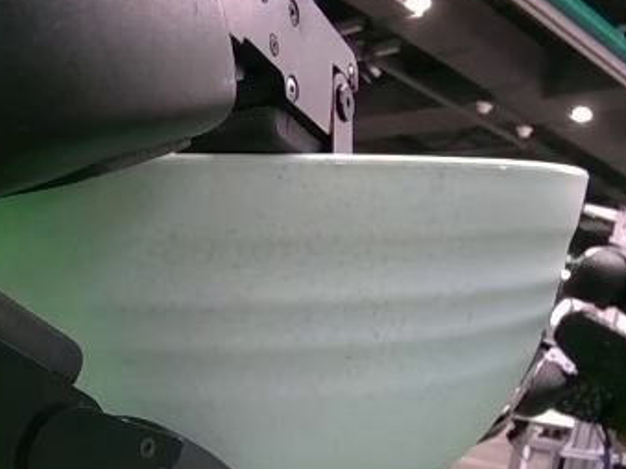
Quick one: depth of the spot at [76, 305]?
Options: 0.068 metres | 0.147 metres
0.147 metres
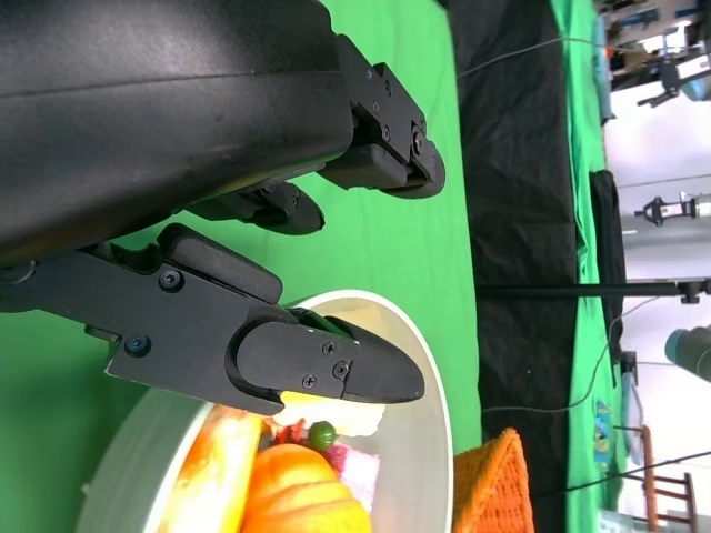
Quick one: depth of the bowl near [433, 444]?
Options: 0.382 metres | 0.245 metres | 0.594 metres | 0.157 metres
0.245 metres
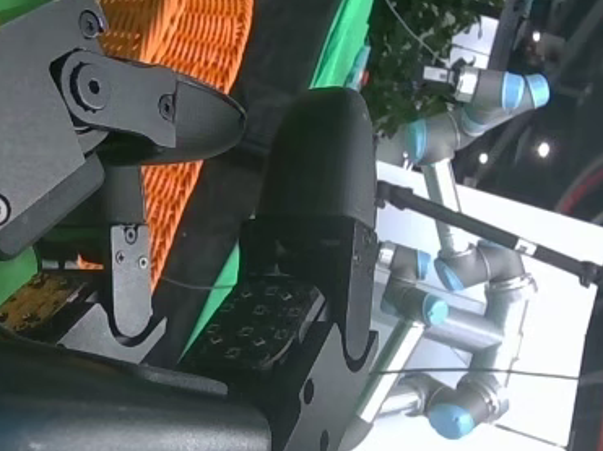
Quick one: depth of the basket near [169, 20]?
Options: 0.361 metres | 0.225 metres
0.361 metres
